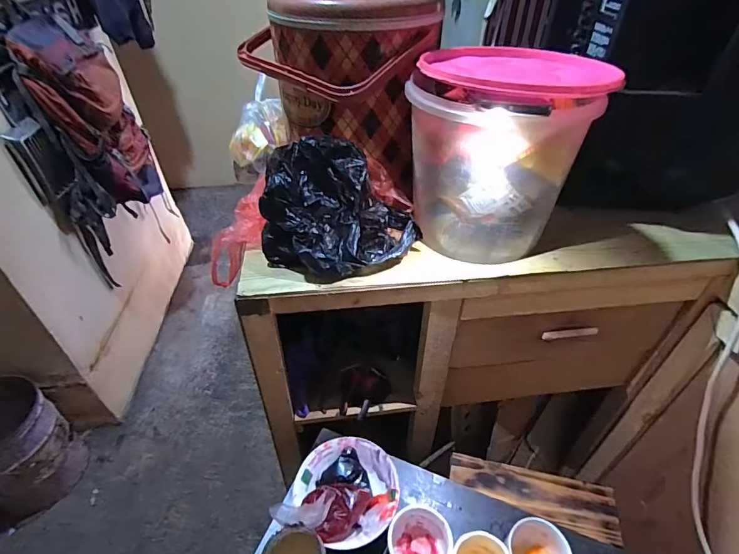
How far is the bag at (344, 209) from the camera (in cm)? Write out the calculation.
Opposite edges: (261, 231), (417, 231)
Physical span ≈ 23.0 cm
Apparent span = 417 − 261 = 156 px
Focal length ≈ 410 px
Depth = focal length × physical span ÷ apparent span = 410 × 23.0 ÷ 156 = 60.4 cm
